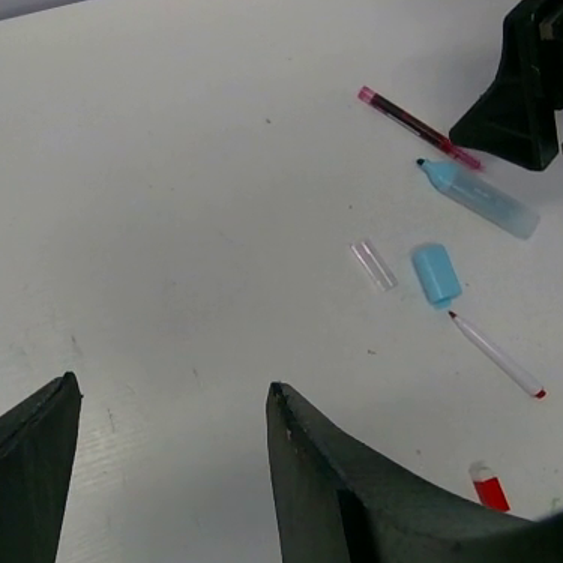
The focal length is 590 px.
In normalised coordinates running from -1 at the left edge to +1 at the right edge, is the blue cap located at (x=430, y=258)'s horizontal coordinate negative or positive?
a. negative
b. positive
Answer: b.
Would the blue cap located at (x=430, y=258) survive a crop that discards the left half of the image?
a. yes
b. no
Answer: a.
